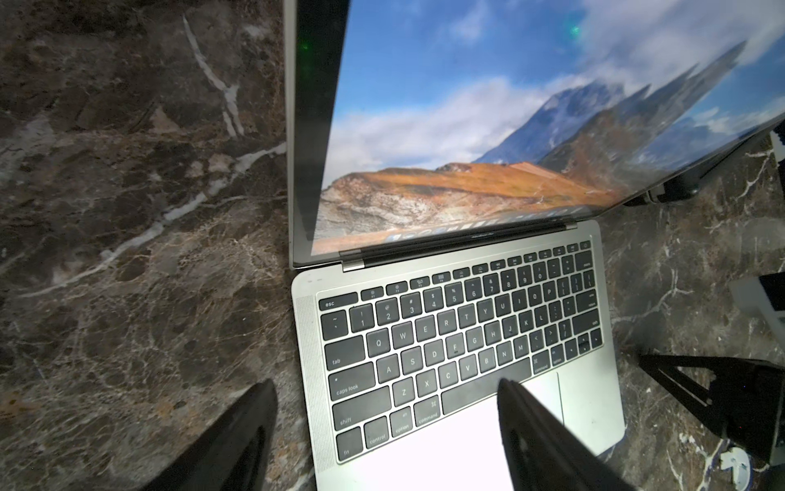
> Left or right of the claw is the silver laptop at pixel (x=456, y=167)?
Right.
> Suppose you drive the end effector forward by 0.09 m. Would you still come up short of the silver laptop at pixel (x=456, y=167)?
No.
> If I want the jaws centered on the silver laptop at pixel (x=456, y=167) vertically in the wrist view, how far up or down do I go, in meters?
0.059 m up.
